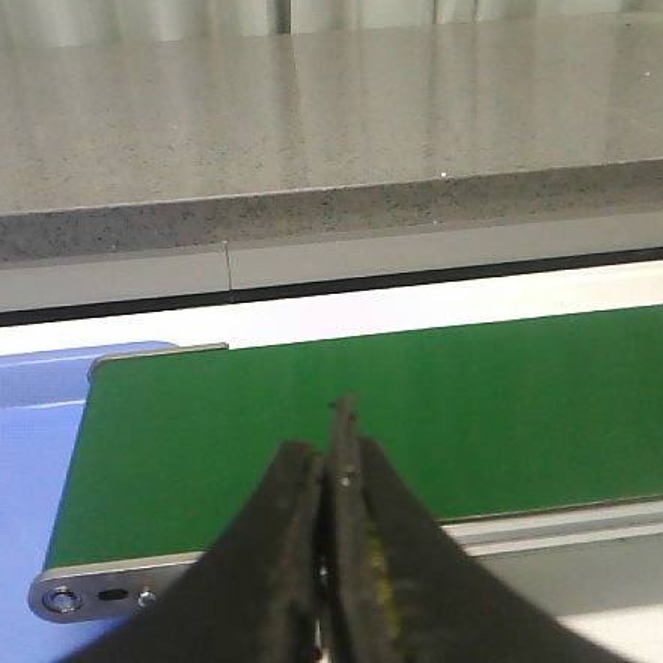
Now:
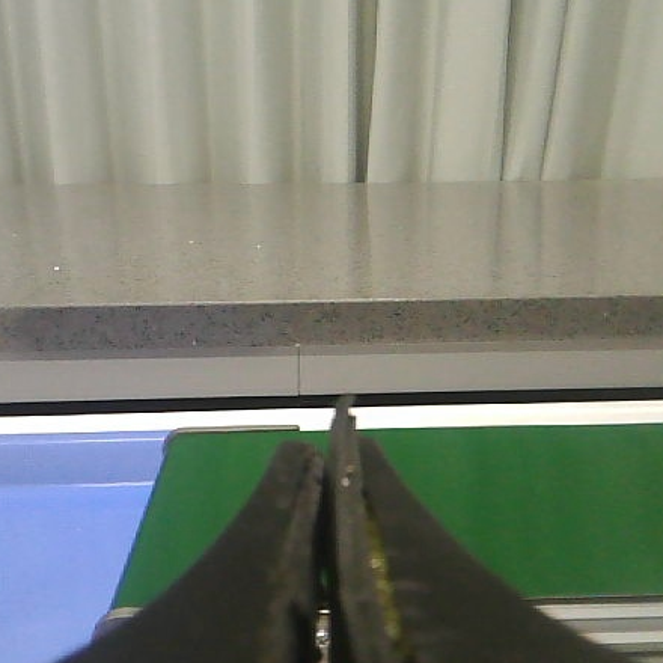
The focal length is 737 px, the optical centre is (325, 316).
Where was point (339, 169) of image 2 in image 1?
[260, 15]
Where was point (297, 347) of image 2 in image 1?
[223, 243]
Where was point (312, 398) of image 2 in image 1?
[243, 293]
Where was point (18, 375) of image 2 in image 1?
out of view
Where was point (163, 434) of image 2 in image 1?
[85, 354]
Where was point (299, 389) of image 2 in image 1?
[228, 285]
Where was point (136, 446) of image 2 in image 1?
[55, 367]
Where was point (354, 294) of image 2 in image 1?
[280, 184]
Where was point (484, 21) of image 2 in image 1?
out of view
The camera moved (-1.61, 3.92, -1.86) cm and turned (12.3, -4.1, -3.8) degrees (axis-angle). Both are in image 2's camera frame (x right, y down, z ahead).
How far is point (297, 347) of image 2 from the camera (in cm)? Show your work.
Same point in image 1: (223, 243)
Lens distortion: small
Corrected for the turn = (223, 243) rotated by (-12.3, 4.1, 3.8) degrees = (276, 397)
Parallax in y = 397 − 347 = 50 px
Pixels from centre = 397 − 316 = 81 px
Depth = (focal length × move down − pixels from centre × move ahead) ÷ parallax = (737 × 3.92 − 81 × (-1.86)) ÷ 50 = (2889.04 − (-150.66)) ÷ 50 = 3039.7 ÷ 50 = 60.8 cm
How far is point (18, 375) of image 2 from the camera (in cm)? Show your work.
Same point in image 1: out of view, so can't triangulate
Depth by eye ≈ 60.8 cm
